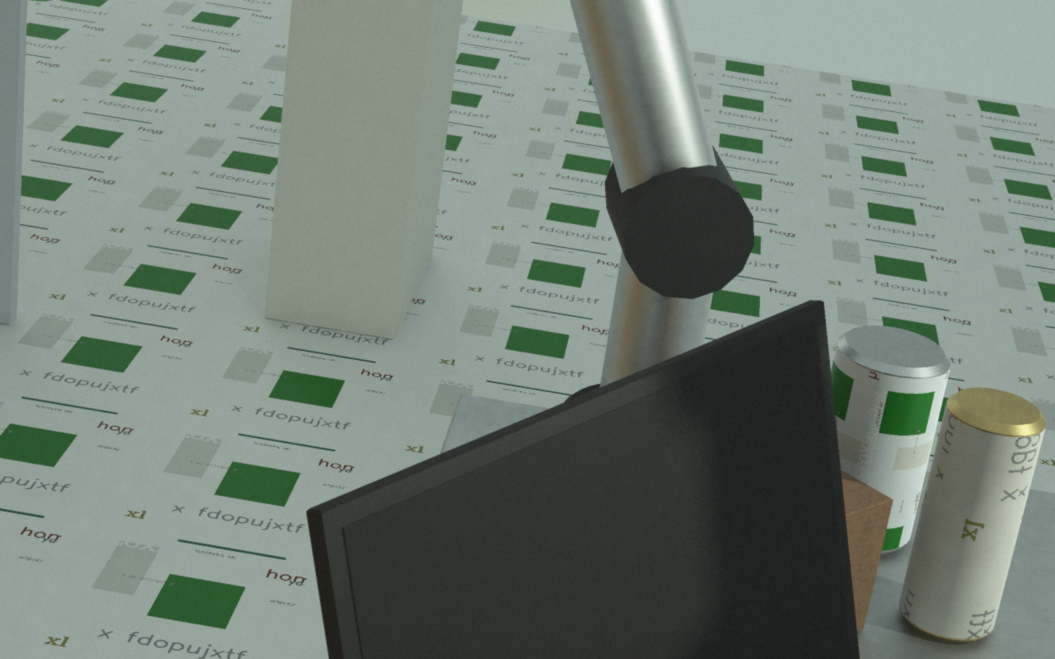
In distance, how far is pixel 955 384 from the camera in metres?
3.641

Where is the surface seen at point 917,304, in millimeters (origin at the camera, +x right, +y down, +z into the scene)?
(767, -49, 3982)

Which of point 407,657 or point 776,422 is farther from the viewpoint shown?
point 776,422

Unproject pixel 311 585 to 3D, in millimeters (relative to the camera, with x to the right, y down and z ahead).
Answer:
(-290, 344, 2723)

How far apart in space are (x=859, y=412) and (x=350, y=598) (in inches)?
19.42

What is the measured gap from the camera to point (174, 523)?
9.269 feet

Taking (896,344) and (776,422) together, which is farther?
(896,344)

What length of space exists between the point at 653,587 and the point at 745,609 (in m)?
0.074

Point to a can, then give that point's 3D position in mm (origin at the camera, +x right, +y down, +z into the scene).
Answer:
(888, 414), at (205, 48, 1150)

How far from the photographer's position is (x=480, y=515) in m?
0.788

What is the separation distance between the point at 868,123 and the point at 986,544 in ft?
13.466

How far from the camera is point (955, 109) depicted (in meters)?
5.318

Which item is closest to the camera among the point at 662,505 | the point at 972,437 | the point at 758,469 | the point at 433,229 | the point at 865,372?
the point at 662,505

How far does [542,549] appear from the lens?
0.818m

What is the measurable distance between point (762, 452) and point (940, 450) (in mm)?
184

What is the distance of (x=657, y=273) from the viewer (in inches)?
45.73

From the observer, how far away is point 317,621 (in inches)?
104.03

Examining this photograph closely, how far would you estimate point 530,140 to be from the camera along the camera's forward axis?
461.1cm
